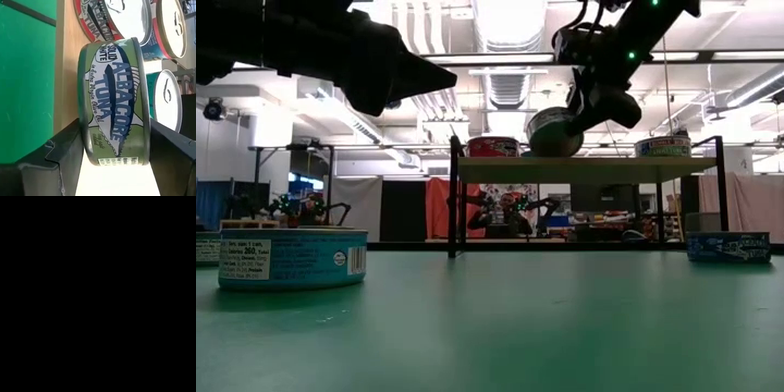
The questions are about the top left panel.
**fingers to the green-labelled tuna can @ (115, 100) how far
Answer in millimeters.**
Estimated at 27 mm.

